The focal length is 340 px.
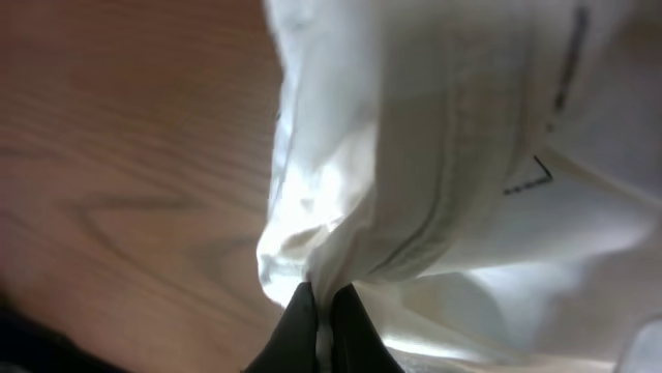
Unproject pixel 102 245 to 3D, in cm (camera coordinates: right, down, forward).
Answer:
(-15.4, 4.1, 22.7)

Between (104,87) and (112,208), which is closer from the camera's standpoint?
(104,87)

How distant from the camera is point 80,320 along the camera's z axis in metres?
0.282

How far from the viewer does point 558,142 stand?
120 millimetres

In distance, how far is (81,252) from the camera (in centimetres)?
23.9

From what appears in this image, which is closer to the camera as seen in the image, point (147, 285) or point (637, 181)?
point (637, 181)

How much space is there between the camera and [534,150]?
0.124 metres

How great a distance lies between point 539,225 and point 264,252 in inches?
5.10

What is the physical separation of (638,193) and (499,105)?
57 millimetres

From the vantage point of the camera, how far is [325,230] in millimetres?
158

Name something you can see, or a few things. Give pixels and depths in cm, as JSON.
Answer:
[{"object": "white cloth", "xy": [434, 155], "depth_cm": 13.4}]

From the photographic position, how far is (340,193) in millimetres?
148

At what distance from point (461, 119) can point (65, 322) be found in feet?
1.169

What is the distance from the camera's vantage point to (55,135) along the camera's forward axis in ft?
0.644

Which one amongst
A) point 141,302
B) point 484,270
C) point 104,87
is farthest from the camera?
point 141,302

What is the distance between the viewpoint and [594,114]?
113 mm

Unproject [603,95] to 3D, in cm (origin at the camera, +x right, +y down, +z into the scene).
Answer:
(9.2, -3.0, 11.0)

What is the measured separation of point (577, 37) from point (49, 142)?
26.6cm
